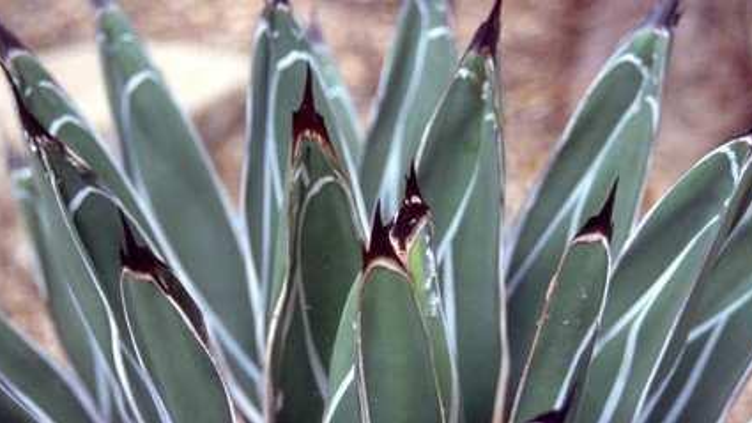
From the viewpoint of this photo, the leaf with white line seen at (646, 333) is 626 mm away.
